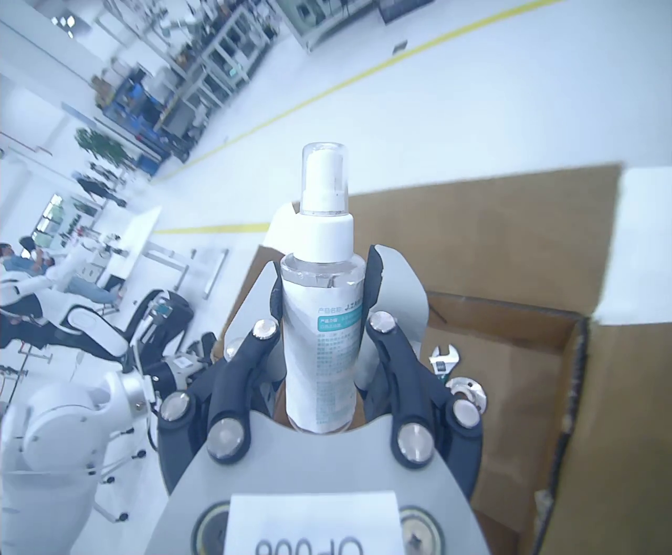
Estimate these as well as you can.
Can you tell how far the point at column 187, row 275 is from the camera? Answer in m.
2.57
For this image, determine the depth of the point at column 58, row 149. Answer in m.
4.34
Is the point at column 478, row 108 set back farther from the camera than the point at column 224, row 211? (Y/N)
N
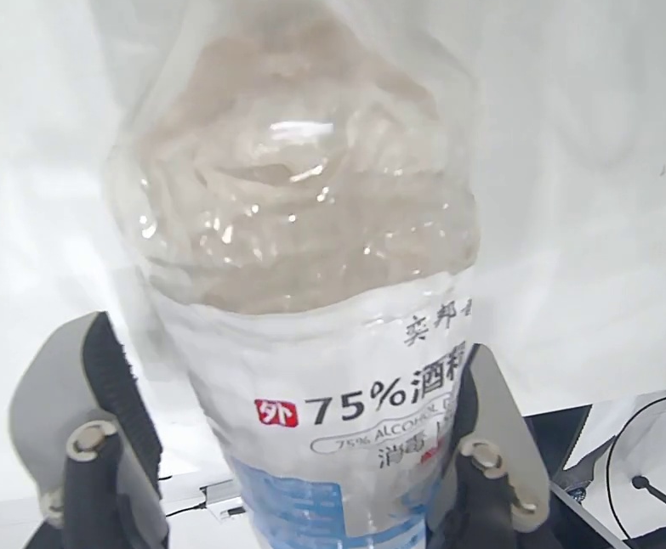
Can you tell how far the point at column 424, row 280 is from the camera? Answer in m.
0.06
For this image, determine the depth of the point at column 137, row 536. Answer in m.
0.07
Is the point at column 567, row 317 set back farther from the camera than the point at column 87, row 130? (Y/N)
Y
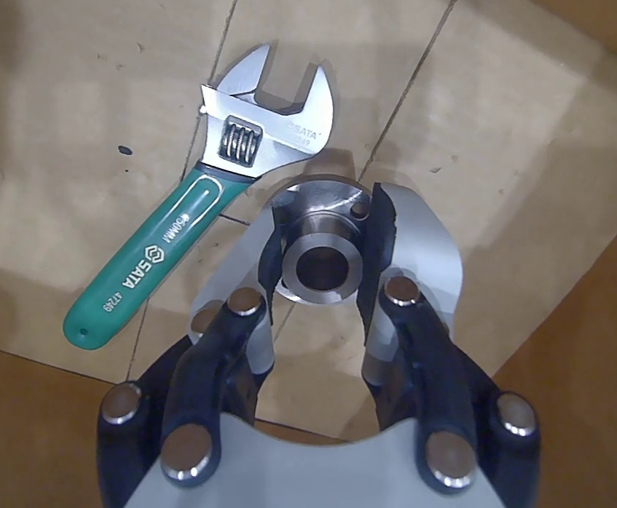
Can you tell how far the point at column 36, row 474 is from the camera? Answer in m.
0.14
For this image, determine the depth of the point at column 298, row 165. Answer in m.
0.13
Is the point at column 599, row 501 set back farther from the camera than the point at column 441, row 263? (Y/N)
Y
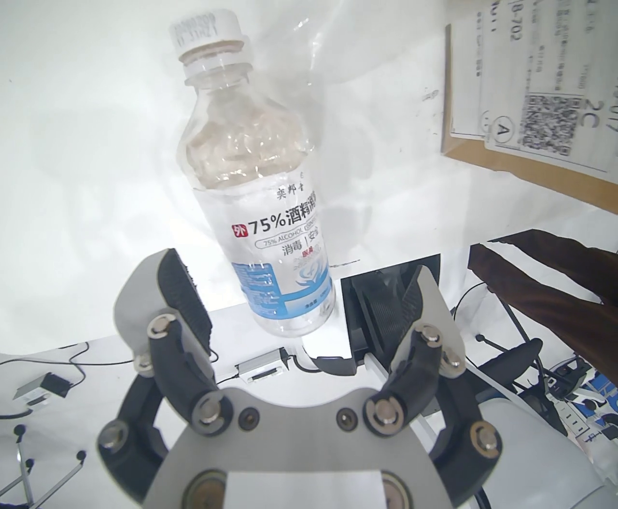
Can you tell how far the point at column 371, row 94 is from the camera? Answer in m.
0.15
For this image, determine the depth of the point at column 388, row 178. Answer in m.
0.18
Is the point at column 127, row 447 set back farther from the camera than the point at column 115, row 394? (Y/N)
N
